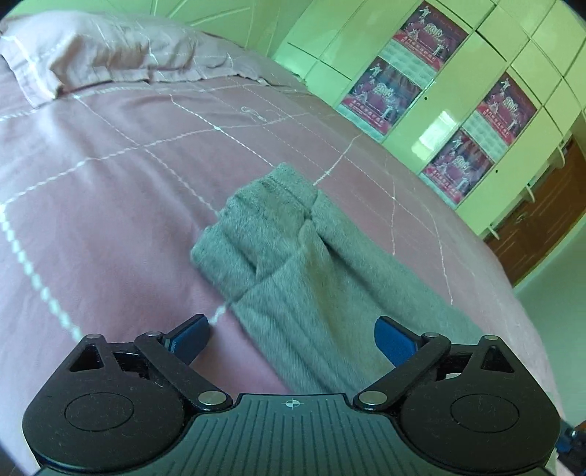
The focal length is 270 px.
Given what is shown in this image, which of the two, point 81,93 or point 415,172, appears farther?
point 415,172

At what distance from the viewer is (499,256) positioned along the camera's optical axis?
2.269 metres

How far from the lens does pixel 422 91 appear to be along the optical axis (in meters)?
1.462

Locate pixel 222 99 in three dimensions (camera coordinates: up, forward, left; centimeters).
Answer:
(29.0, 44.5, 13.0)

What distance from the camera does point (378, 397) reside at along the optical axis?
2.44 inches

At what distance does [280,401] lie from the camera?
62mm

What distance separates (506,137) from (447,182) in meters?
0.622

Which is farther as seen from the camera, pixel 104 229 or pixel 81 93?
pixel 81 93

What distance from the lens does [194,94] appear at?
393 millimetres

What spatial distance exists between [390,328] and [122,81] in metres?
0.443

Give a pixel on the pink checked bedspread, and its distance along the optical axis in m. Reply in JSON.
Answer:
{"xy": [110, 176], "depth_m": 0.164}

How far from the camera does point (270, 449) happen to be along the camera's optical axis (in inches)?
1.85

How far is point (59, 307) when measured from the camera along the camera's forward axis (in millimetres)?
95

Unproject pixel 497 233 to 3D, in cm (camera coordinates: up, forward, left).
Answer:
(21.6, 214.8, -200.0)

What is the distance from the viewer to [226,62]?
1.901ft

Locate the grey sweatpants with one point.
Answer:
(293, 264)

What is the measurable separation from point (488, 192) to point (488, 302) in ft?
5.228

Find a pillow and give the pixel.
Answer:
[103, 51]

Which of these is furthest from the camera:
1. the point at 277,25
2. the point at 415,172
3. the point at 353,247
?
the point at 415,172

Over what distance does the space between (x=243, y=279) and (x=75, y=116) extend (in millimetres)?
244
